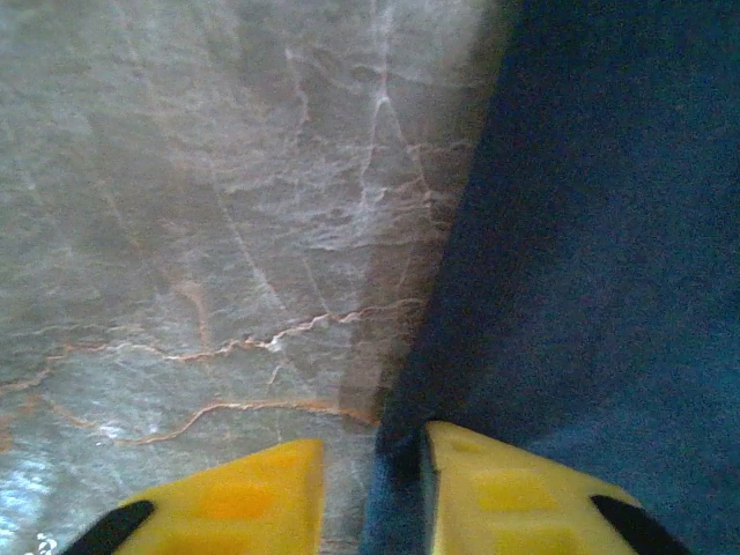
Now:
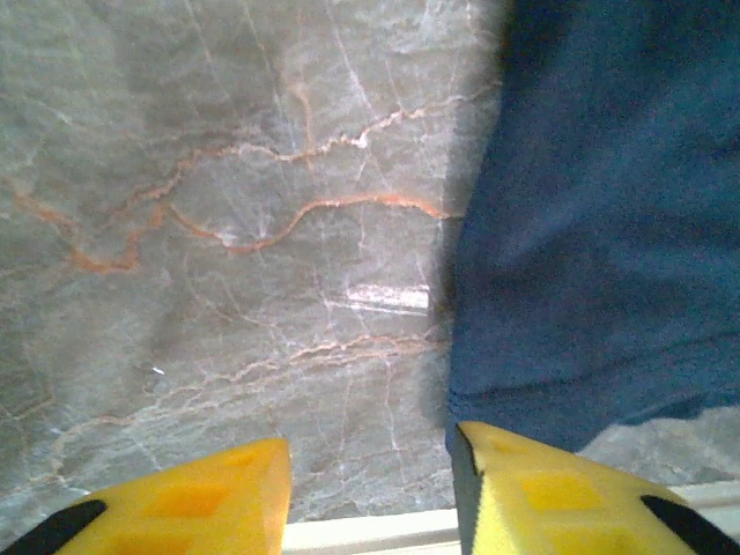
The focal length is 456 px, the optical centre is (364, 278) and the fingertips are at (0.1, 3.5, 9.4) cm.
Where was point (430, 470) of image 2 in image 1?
out of view
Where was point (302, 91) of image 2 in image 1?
[191, 290]
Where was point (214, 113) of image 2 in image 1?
[83, 310]
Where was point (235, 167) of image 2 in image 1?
[114, 364]
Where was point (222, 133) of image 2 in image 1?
[94, 330]
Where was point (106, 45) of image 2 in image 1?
out of view
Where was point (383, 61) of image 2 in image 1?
[300, 259]
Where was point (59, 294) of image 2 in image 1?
out of view
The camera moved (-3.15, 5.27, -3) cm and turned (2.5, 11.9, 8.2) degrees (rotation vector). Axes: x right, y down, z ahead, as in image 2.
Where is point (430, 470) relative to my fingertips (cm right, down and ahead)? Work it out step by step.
Match in image 1: out of view, so can't triangulate
Estimated depth ≈ 15.9 cm
Right of the camera = (x − centre x) × depth ÷ focal length = (430 − 364) × 15.9 ÷ 456 = 2.3 cm
Down from the camera = (y − centre y) × depth ÷ focal length = (470 − 278) × 15.9 ÷ 456 = 6.7 cm
From the fingertips = (right, down, depth) − fingertips = (2.3, 6.7, 15.9) − (0.1, 3.5, 9.4) = (2.2, 3.2, 6.5) cm
Would the fingertips close on that exact spot? no
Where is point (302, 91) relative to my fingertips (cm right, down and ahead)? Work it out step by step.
Match in image 1: (191, 290)
Lens distortion: small
With the camera's turn undone = (191, 290) rotated by (-2.5, -11.9, -8.2) degrees = (77, 347)
Parallax in y = 347 − 91 = 256 px
Pixels from centre = 347 − 278 = 69 px
Depth = (focal length × move down − pixels from centre × move ahead) ÷ parallax = (456 × 5.27 − 69 × (-3)) ÷ 256 = (2403.12 − (-207)) ÷ 256 = 2610.12 ÷ 256 = 10.2 cm
Right of the camera = (x − centre x) × depth ÷ focal length = (302 − 364) × 10.2 ÷ 456 = -1.4 cm
Down from the camera = (y − centre y) × depth ÷ focal length = (91 − 278) × 10.2 ÷ 456 = -4.2 cm
From the fingertips = (right, down, depth) − fingertips = (-1.4, -4.2, 10.2) − (0.1, 3.5, 9.4) = (-1.5, -7.7, 0.8) cm
Would the fingertips close on that exact spot? no
